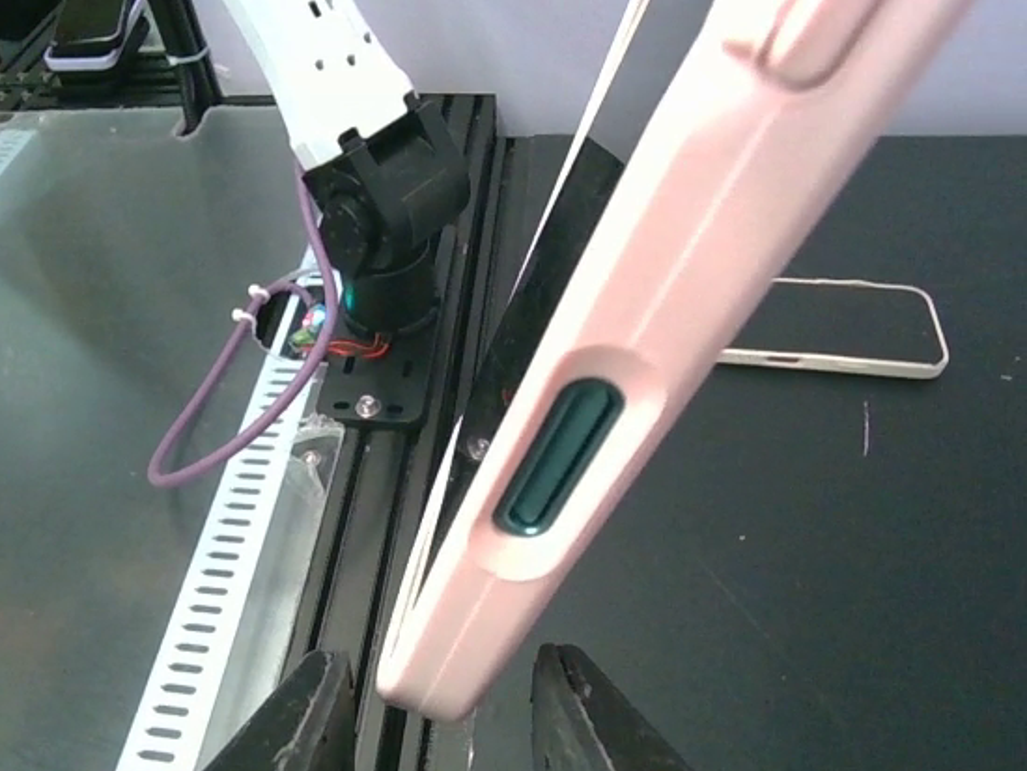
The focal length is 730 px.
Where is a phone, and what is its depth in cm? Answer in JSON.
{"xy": [796, 70], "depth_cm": 4.1}
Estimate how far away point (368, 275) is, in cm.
44.6
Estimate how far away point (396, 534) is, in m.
0.423
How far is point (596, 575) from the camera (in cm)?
39.6
